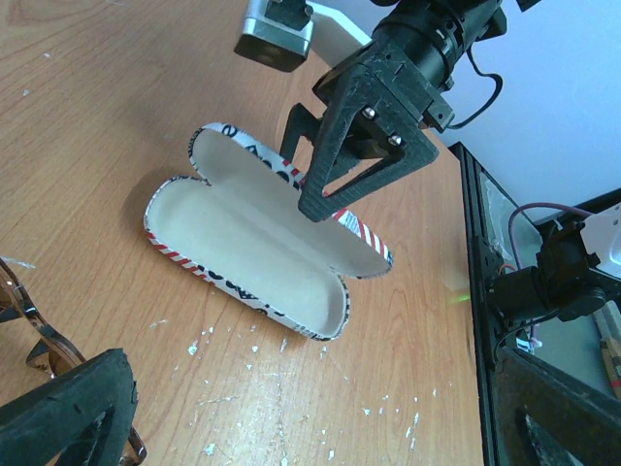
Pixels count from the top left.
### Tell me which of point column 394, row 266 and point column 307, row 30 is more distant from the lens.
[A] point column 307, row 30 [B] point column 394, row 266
B

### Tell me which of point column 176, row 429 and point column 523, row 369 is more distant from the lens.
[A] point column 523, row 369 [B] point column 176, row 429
B

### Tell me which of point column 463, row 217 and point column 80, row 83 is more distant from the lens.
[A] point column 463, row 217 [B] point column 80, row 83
A

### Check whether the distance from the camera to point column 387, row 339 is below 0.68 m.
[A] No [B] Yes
B

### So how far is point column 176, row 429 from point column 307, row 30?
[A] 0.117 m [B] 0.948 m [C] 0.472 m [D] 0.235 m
D

